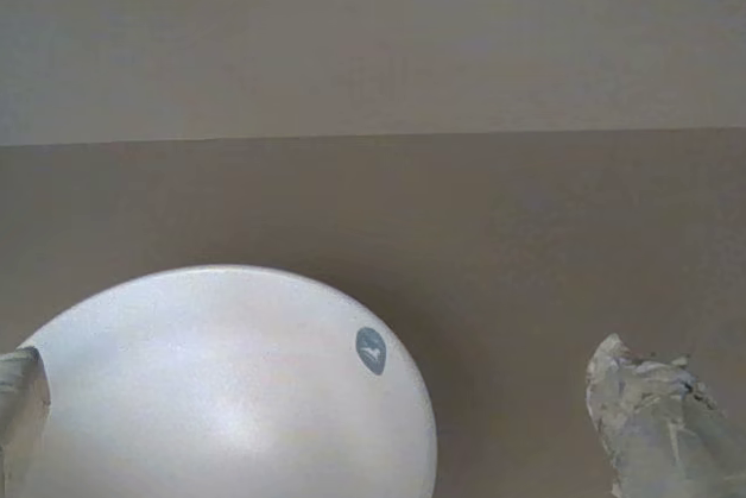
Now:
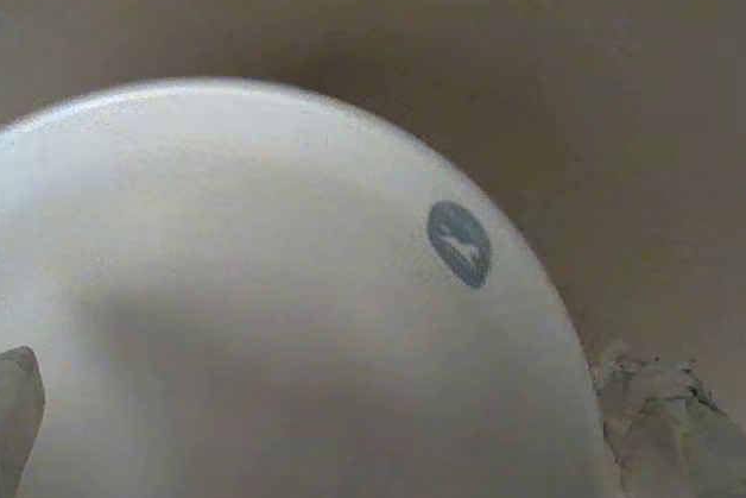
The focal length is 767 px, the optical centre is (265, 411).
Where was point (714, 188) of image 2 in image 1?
[549, 371]
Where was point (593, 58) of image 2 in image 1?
[478, 297]
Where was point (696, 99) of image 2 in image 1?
[539, 323]
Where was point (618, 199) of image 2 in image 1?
[491, 374]
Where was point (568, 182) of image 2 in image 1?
[461, 363]
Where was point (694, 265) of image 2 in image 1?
[536, 413]
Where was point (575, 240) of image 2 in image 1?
[464, 395]
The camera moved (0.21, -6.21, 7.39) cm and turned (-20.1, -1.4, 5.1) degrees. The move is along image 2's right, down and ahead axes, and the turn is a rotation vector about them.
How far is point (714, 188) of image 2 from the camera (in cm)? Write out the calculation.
In image 1: (549, 371)
Lens distortion: small
With the camera's turn undone = (549, 371) rotated by (20.1, 1.4, -5.1) degrees = (580, 52)
Parallax in y = 52 - 188 = -136 px
Pixels from centre = 52 - 411 = -359 px
Depth = (focal length · move down - pixels from centre · move ahead) / parallax = (767 · (-6.21) - (-359) · 7.39) / (-136) = (-4763.07 - (-2653.01)) / (-136) = -2110.06 / (-136) = 15.5 cm
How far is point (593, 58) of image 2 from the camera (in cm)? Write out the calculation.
In image 1: (478, 297)
Lens distortion: small
With the camera's turn undone = (478, 297) rotated by (20.1, 1.4, -5.1) degrees = (502, -32)
Parallax in x = 502 - 593 = -91 px
Pixels from centre = 502 - 265 = 237 px
Depth = (focal length · move right - pixels from centre · move ahead) / parallax = (767 · 0.21 - 237 · 7.39) / (-91) = (161.07 - 1751.43) / (-91) = -1590.36 / (-91) = 17.5 cm
